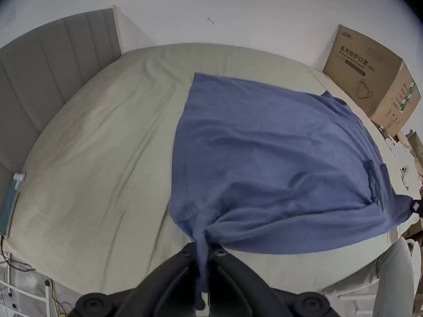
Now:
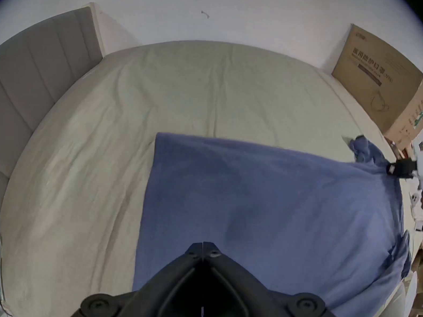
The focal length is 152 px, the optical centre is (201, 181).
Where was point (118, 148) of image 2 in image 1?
[156, 98]
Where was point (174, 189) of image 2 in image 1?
[196, 114]
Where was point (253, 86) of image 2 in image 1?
[248, 72]
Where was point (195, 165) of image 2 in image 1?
[209, 105]
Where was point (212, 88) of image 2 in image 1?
[218, 72]
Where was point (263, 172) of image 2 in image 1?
[253, 111]
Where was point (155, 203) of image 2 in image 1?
[185, 119]
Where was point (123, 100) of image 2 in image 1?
[154, 76]
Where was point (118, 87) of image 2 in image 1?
[147, 70]
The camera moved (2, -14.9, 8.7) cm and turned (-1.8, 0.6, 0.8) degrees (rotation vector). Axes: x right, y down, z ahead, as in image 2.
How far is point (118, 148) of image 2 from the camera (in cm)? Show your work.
Match in image 1: (156, 98)
Lens distortion: too large to triangulate
Depth by eye ≈ 21.4 cm
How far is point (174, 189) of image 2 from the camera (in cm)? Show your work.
Match in image 1: (196, 114)
Lens distortion: too large to triangulate
Depth by eye ≈ 18.6 cm
